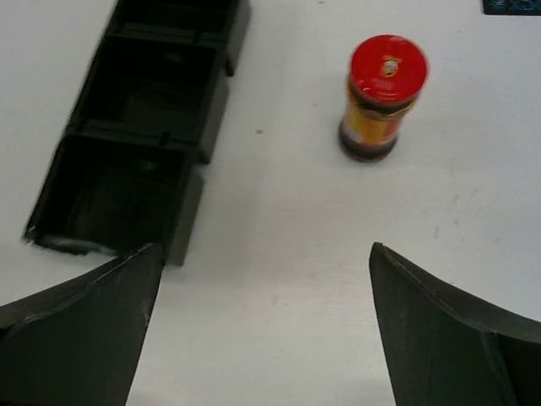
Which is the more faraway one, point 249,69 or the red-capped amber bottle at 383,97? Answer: Point 249,69.
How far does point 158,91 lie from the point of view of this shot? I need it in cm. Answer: 48.9cm.
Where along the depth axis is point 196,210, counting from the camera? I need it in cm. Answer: 42.9cm.
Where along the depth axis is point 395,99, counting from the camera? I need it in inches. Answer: 12.4in.
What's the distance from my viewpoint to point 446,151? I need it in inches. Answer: 17.3in.
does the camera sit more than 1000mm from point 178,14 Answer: No.
